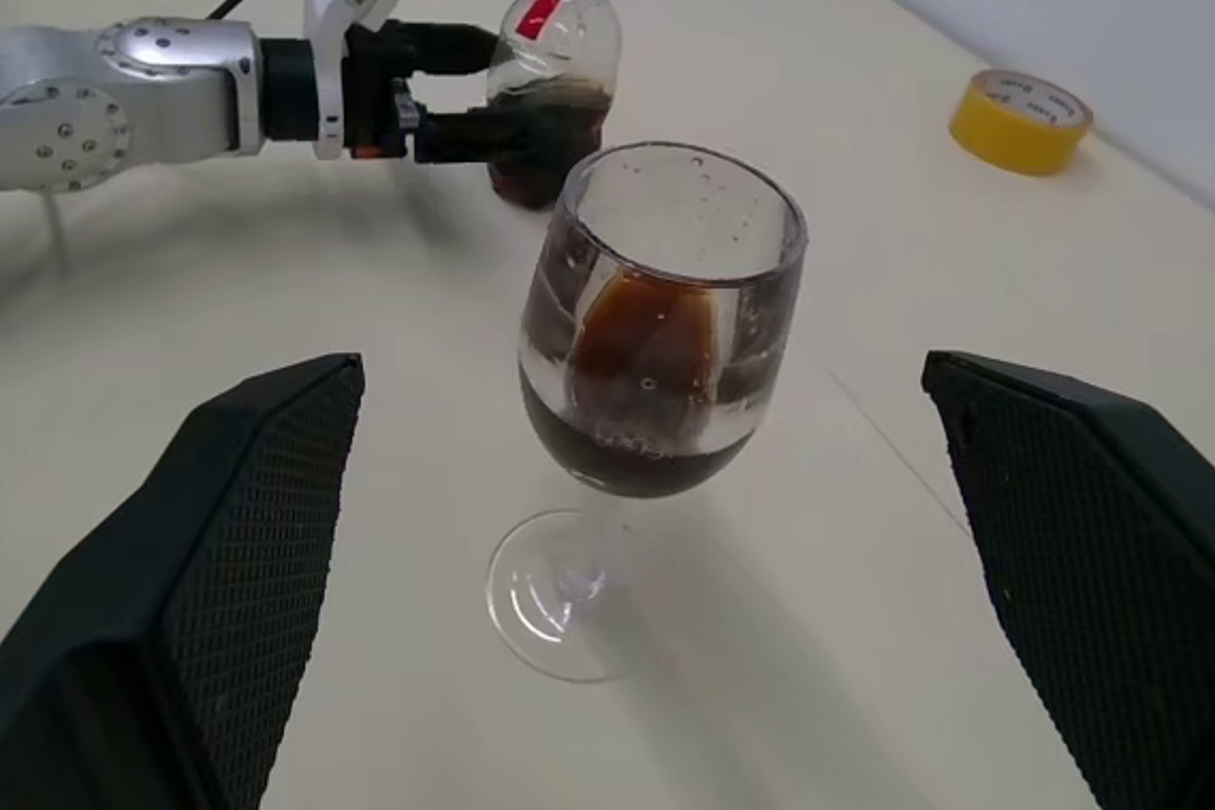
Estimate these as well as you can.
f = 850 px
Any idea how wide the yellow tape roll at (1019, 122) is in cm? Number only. 8.0
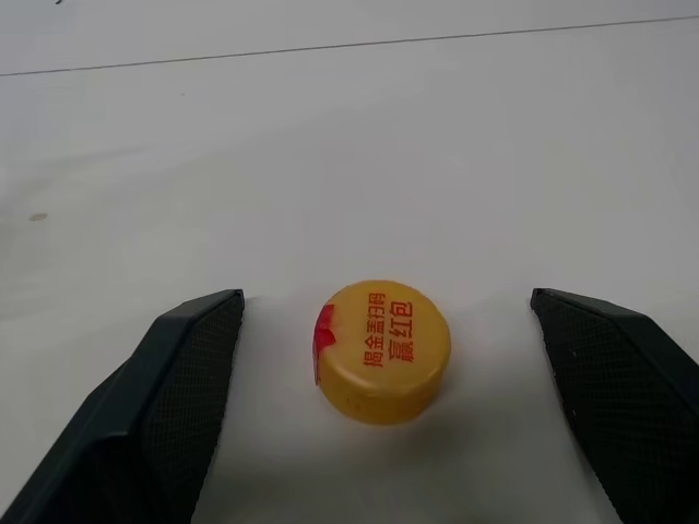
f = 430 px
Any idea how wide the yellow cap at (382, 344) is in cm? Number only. 2.7
